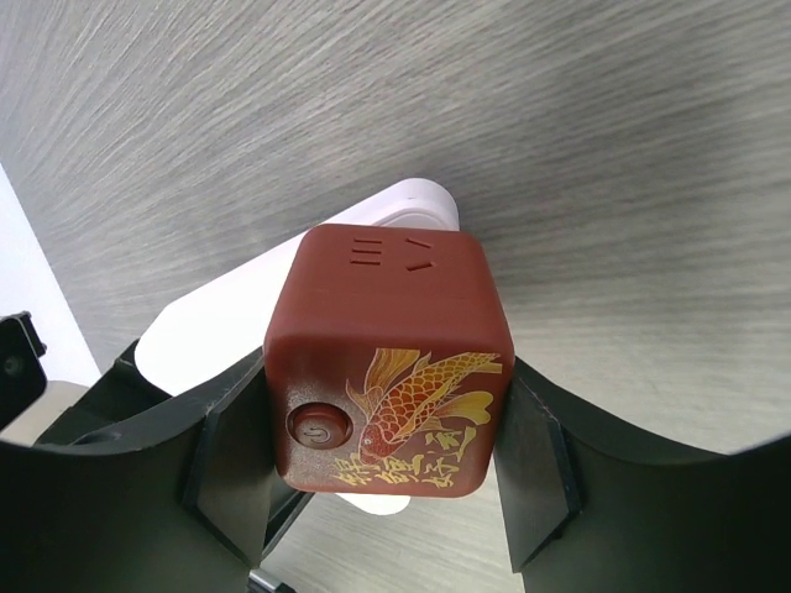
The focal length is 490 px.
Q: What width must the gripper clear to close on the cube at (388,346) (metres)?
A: ~0.054 m.
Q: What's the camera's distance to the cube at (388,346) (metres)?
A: ~0.103 m.
